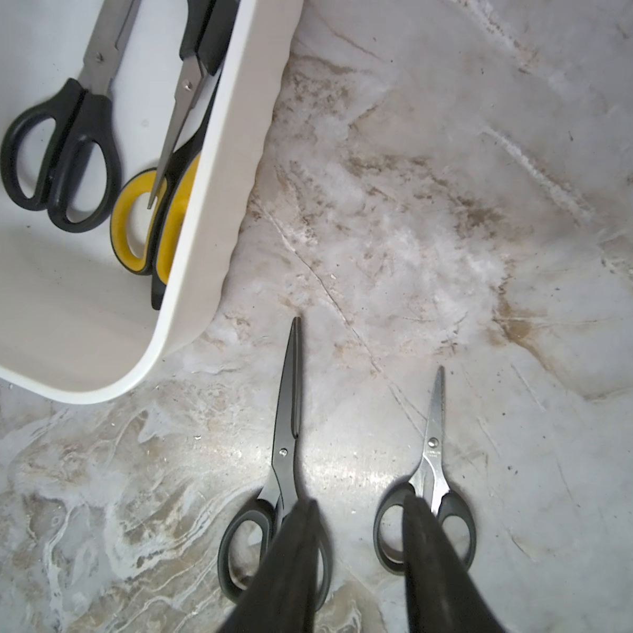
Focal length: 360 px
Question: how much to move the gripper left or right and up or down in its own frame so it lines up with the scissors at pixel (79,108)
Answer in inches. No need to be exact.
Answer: The gripper should go 6 in left and 4 in up.

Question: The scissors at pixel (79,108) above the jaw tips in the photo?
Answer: Yes.

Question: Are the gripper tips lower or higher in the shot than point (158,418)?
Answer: The gripper tips are lower in the shot.

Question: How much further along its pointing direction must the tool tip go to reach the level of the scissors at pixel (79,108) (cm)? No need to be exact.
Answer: Looks like 16 cm.

